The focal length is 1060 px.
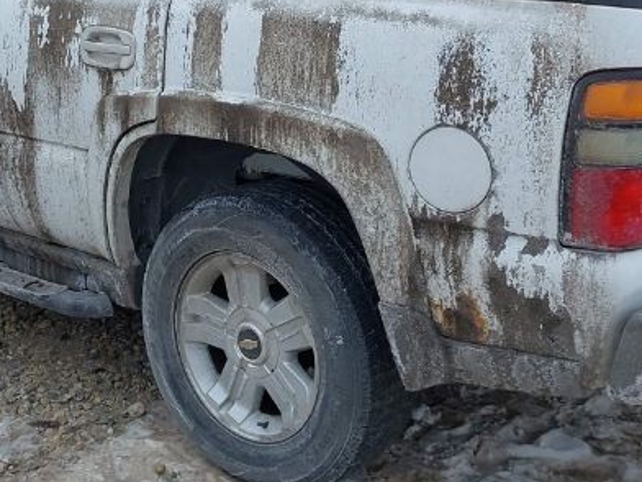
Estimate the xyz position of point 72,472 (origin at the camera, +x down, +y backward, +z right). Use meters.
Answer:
(0.69, -3.20, -0.74)

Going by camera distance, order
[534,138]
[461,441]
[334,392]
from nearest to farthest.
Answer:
[534,138] < [334,392] < [461,441]

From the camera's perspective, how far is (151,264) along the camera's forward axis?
123 inches

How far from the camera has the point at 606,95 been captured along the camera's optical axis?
2.27 m

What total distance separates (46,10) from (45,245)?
2.61ft

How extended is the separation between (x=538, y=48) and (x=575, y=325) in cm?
62

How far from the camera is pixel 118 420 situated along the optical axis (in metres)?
3.51

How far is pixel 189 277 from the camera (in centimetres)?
307

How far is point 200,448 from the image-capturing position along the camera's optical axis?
10.5 feet

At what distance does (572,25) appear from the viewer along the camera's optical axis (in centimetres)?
227

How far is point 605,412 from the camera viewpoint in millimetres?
3580

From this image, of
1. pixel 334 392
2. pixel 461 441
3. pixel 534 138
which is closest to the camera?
pixel 534 138

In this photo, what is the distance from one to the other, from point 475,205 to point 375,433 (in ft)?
2.46

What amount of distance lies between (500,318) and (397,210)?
13.5 inches

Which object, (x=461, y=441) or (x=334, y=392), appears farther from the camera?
(x=461, y=441)

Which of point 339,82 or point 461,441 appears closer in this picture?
point 339,82

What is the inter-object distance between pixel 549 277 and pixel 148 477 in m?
1.41

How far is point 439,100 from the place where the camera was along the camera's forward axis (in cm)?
243

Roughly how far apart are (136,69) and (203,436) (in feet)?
3.58

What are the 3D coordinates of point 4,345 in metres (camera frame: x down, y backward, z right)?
(0.40, -4.03, -1.21)

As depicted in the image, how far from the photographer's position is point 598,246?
2.37 meters

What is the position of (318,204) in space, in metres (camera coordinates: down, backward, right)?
(-0.10, -2.86, -0.01)

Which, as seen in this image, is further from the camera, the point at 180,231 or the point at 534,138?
the point at 180,231
